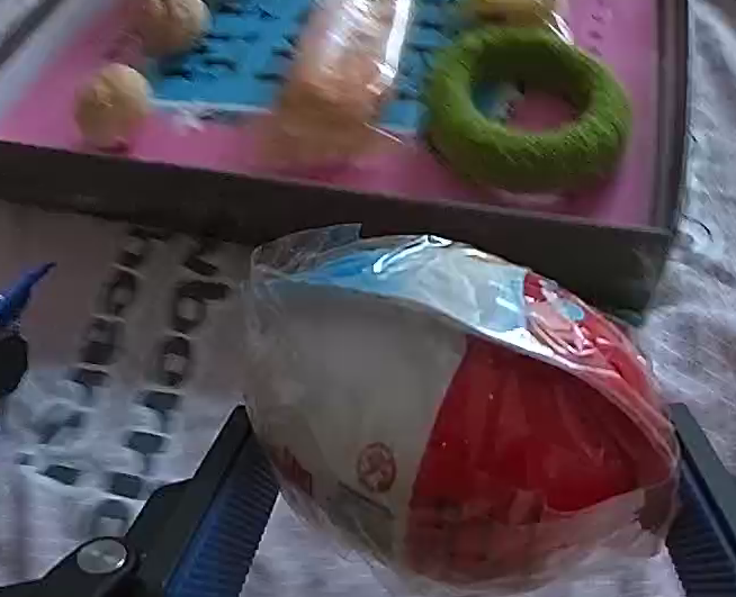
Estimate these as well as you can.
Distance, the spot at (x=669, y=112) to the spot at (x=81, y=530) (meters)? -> 0.237
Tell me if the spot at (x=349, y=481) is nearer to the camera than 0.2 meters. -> yes
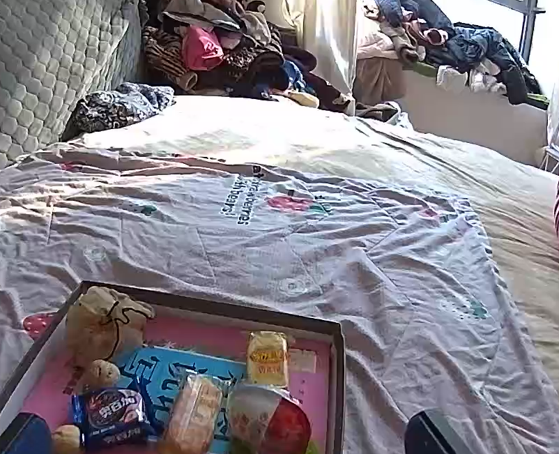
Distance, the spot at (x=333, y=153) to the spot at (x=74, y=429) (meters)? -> 0.957
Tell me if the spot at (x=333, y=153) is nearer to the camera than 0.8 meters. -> no
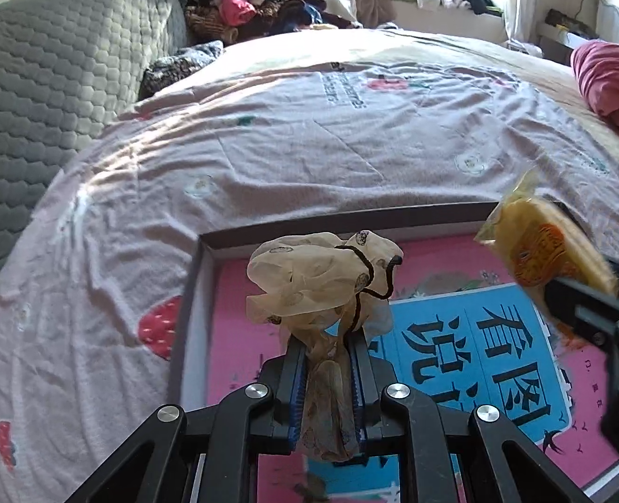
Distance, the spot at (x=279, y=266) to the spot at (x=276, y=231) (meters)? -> 0.088
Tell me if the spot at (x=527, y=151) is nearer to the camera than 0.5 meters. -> yes
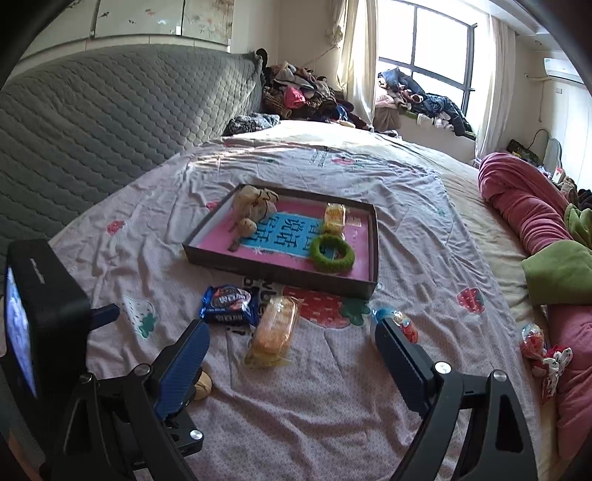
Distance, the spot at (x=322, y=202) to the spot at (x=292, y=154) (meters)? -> 0.353
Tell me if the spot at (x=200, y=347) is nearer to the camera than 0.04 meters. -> no
